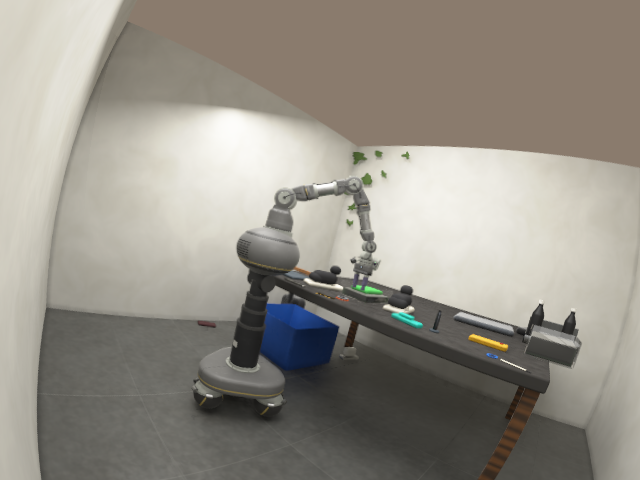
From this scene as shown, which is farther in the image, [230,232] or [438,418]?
[230,232]

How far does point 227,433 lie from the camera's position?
4.059ft

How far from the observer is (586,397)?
5.326 ft

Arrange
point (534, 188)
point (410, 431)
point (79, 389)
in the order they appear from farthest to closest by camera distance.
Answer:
point (534, 188) → point (410, 431) → point (79, 389)

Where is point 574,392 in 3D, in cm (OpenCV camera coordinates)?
(222.9, 133.6, 171.9)

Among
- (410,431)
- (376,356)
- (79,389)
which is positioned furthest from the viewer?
(376,356)

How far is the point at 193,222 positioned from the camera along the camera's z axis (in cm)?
252.1

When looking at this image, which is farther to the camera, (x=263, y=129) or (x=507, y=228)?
(x=263, y=129)

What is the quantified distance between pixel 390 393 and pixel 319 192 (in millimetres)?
1684

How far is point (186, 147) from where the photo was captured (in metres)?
2.335

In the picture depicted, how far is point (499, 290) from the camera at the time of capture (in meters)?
2.434

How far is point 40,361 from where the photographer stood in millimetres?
1069

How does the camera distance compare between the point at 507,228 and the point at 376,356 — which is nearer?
the point at 507,228

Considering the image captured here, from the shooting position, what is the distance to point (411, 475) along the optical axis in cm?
115.4

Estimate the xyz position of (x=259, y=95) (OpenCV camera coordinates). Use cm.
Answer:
(-60.4, -144.2, 272.6)

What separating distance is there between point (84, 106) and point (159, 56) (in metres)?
0.808

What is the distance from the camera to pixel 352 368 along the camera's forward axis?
253.2 centimetres

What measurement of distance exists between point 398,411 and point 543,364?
1.183 metres

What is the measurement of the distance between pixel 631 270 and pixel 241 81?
156.70 inches

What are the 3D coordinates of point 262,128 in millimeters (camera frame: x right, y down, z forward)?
(-576, -1118, 2838)

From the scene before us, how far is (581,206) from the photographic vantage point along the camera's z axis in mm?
1981

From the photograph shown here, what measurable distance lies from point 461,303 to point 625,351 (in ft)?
5.482

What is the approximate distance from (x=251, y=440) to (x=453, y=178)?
2.945 meters
